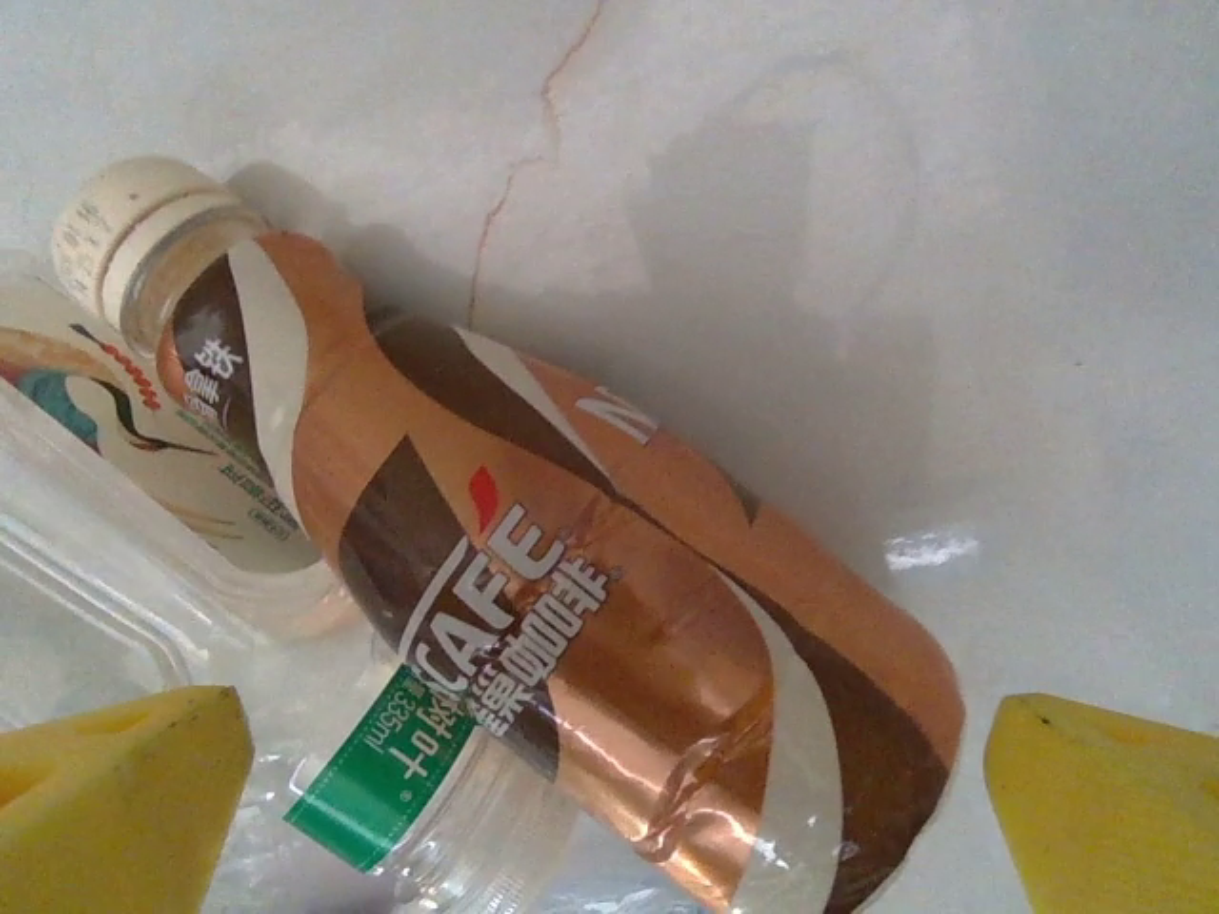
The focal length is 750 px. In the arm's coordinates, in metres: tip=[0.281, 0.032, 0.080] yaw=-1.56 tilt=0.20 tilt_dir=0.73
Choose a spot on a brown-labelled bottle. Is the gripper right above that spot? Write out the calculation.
Brown-labelled bottle: pixel (564, 570)
Going straight down, the gripper lands at: (622, 696)
Gap right in the image ≈ -0.009 m
Gap up in the image ≈ 0.014 m
Image right, in the arm's axes = (cos(yaw), sin(yaw)) = (cos(-1.56), sin(-1.56)) = (0.011, -1.000)
Image up, in the arm's axes = (-sin(yaw), cos(yaw)) = (1.000, 0.011)
Move = gap right × image right + gap up × image up = -0.009 × (0.011, -1.000) + 0.014 × (1.000, 0.011) = (0.014, 0.009) m
New position = tip + move = (0.281, 0.032) + (0.014, 0.009) = (0.295, 0.041) m
Distance to move = √(0.014² + 0.009²) = 0.017 m
Lined up (within 0.02 m)? 0.017 < 0.02, so yes
